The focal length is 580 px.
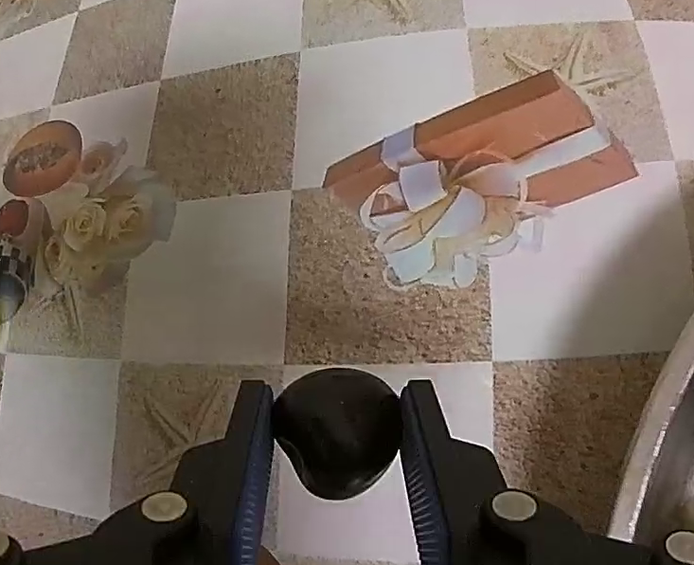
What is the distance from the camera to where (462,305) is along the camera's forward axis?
17.4 centimetres

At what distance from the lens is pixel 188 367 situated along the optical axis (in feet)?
0.632

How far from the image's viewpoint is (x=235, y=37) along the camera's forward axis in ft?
0.743

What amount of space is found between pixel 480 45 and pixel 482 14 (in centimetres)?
1.6

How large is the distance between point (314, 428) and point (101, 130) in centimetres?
18.5

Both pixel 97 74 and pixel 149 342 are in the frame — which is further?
pixel 97 74

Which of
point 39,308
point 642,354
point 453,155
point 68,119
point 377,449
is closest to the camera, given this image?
point 377,449

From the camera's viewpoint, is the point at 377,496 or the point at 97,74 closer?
the point at 377,496

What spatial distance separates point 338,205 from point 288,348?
5.0 cm

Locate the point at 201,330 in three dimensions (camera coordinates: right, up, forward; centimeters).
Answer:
(-5.0, -1.7, 19.5)

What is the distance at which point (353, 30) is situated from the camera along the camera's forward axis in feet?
0.691

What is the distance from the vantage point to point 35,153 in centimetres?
24.3

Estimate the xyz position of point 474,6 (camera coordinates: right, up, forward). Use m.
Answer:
(0.050, 0.105, 0.200)

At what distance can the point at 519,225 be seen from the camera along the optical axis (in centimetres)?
17.5

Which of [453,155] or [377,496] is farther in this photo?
[453,155]

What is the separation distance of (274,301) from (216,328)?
2.3 cm

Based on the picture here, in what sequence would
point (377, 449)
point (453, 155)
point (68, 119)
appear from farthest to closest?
point (68, 119)
point (453, 155)
point (377, 449)

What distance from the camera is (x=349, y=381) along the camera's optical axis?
118mm

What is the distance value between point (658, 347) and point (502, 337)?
4.8 centimetres

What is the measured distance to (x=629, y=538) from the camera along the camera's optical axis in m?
0.116

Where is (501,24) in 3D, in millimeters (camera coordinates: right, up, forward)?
(58, 95, 195)

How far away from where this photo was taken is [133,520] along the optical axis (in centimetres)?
7.4

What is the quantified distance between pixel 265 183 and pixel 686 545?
0.567 feet
